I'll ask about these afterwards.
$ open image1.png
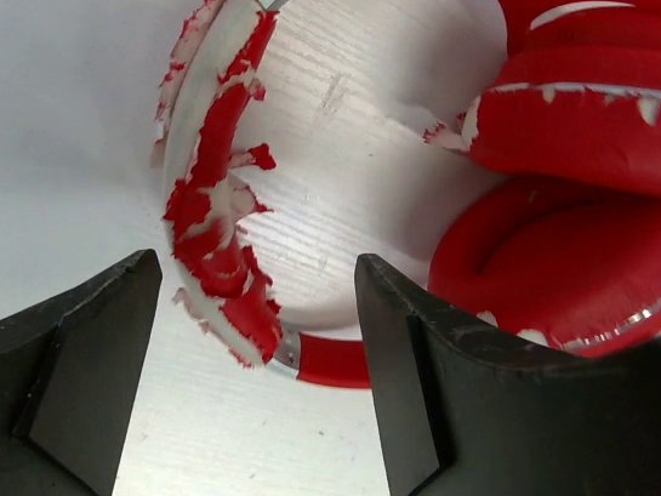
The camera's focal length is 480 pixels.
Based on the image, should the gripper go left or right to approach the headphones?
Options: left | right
right

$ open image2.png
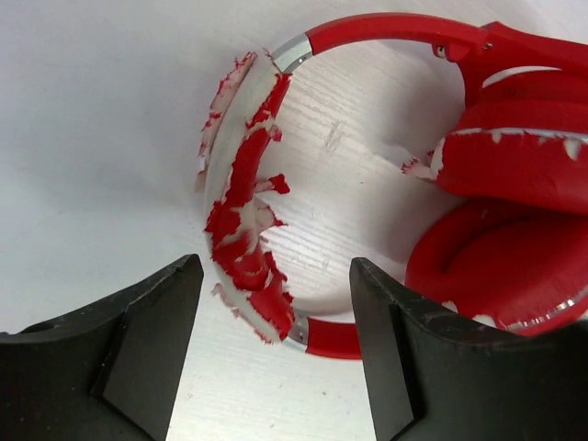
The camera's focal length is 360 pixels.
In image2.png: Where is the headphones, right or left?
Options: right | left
right

